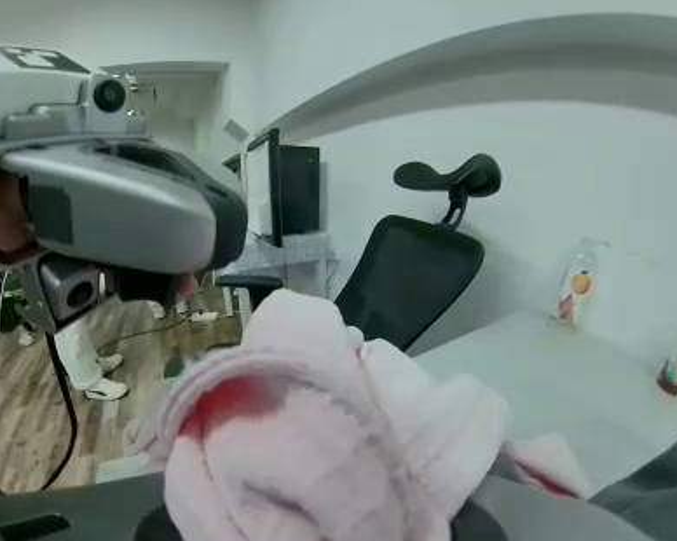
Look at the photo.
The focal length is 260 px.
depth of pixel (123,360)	1.50 m
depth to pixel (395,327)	0.66 m
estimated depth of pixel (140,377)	1.35 m
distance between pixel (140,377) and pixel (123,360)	0.32 m
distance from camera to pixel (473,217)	0.84 m
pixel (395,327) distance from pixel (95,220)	0.65 m
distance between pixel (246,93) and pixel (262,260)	1.58 m
